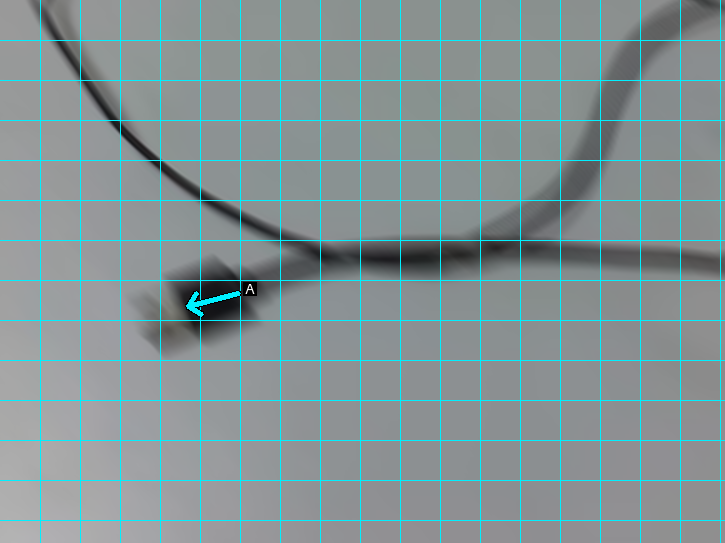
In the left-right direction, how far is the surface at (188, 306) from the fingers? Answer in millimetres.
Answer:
With respect to the gripper tips, the lateral displacement of the surface at (188, 306) is 59 mm left.
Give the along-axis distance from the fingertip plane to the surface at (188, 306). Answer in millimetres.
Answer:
Looking down the gripper's axis, the fingertips are behind the surface at (188, 306) by 206 mm.
